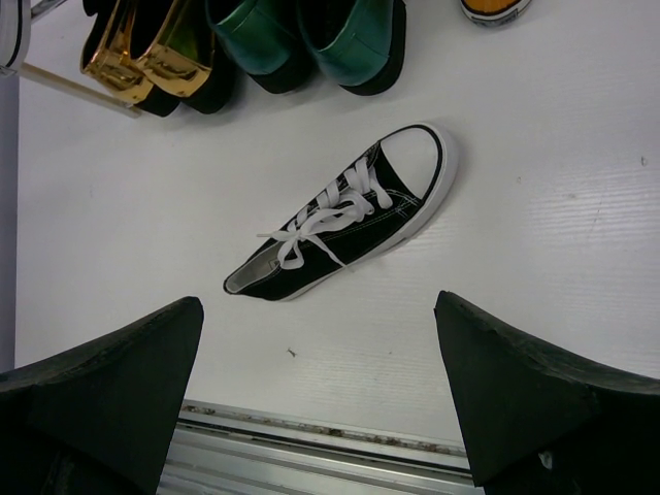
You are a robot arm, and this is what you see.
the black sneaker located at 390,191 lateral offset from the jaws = right 0.059 m
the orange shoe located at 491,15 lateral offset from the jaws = right 0.148 m
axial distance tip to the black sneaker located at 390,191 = 0.196 m
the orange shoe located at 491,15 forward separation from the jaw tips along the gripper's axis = 0.307 m
